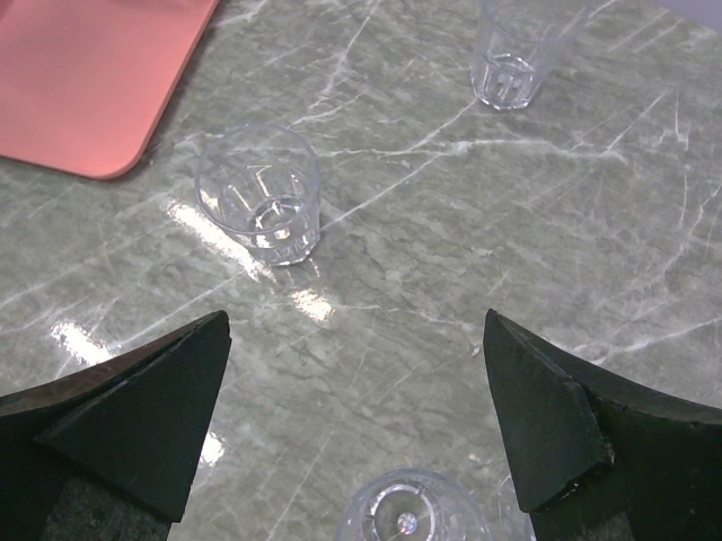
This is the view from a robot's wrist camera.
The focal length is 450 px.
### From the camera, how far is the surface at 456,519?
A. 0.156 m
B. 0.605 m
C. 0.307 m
C

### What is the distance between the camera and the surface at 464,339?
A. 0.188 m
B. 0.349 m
B

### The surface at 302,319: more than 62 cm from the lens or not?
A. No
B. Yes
A

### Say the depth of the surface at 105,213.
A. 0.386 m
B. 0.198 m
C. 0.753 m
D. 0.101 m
A

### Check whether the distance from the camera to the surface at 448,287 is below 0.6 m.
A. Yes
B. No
A

